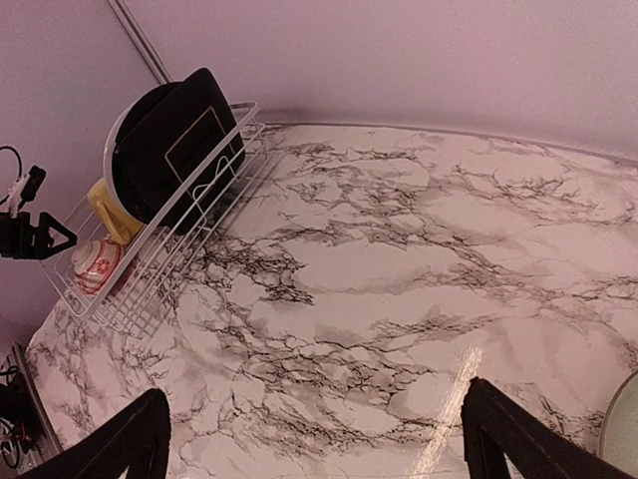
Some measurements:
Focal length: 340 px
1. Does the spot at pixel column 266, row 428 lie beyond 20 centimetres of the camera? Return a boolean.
True
